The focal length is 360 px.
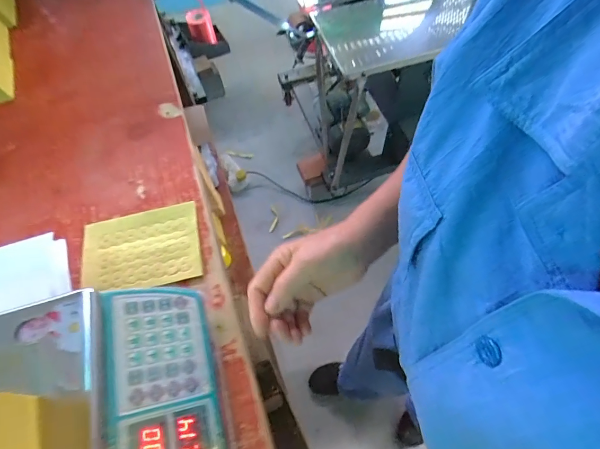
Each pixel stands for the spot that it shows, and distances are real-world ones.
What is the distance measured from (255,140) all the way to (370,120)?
589mm

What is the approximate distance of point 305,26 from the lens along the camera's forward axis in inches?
46.89

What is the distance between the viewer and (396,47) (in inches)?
55.75

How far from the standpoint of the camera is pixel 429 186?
0.24 m

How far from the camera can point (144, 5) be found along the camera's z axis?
0.81 m

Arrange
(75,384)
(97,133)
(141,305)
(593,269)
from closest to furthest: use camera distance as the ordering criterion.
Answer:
1. (593,269)
2. (75,384)
3. (141,305)
4. (97,133)

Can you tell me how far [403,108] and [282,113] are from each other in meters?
0.67

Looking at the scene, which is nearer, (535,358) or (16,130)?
(535,358)

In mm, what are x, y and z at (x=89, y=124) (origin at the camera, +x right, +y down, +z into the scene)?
(-352, -168, 599)

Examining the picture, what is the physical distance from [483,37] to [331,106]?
109.2cm

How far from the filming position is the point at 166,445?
13.23 inches

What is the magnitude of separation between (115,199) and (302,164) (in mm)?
974

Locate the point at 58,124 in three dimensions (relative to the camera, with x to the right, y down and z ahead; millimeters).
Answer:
(-403, -167, 596)

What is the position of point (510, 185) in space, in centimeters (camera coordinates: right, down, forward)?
(12.0, -2.2, 20.4)

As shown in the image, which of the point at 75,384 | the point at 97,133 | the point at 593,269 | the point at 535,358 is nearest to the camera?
the point at 593,269

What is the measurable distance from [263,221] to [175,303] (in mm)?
1096

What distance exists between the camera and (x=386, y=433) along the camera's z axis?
1.18 m

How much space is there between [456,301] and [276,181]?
140.2cm

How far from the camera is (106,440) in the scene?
320 mm

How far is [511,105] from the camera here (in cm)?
19.6

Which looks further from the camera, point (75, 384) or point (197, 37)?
point (197, 37)

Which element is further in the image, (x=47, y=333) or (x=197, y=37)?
(x=197, y=37)

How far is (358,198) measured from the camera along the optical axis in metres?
1.55
